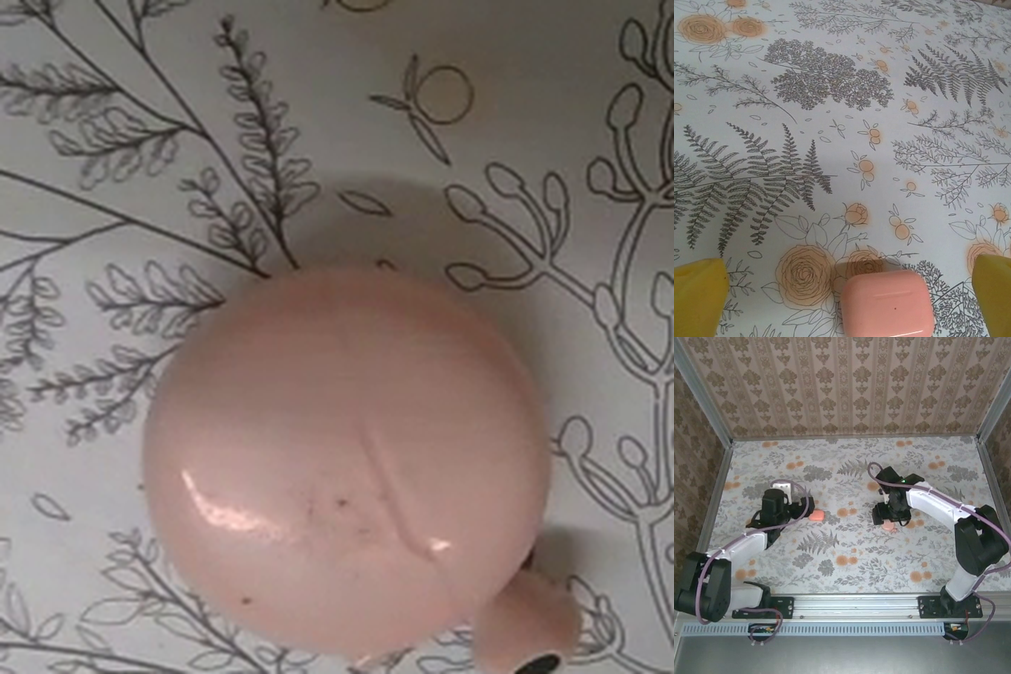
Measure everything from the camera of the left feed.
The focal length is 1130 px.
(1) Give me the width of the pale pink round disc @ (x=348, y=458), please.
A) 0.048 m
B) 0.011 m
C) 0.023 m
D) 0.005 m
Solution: A
